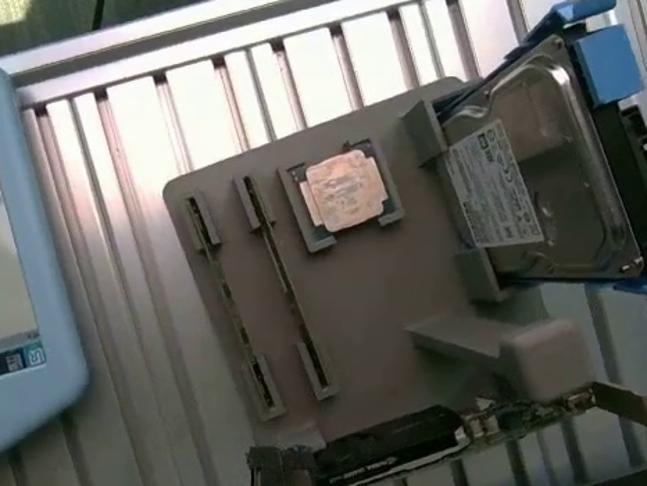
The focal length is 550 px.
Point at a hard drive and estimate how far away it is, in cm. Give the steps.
Position in the image: (547, 168)
Opposite edges: (510, 63), (587, 279)
Apparent size = √((587 - 510)² + (279 - 63)²) = 229 px
True size ≈ 10.2 cm
Depth = focal length · true size / apparent size = 550 · 10.2 / 229 = 24.5 cm
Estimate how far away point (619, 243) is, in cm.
21.3
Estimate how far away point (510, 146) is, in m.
0.255
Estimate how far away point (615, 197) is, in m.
0.207
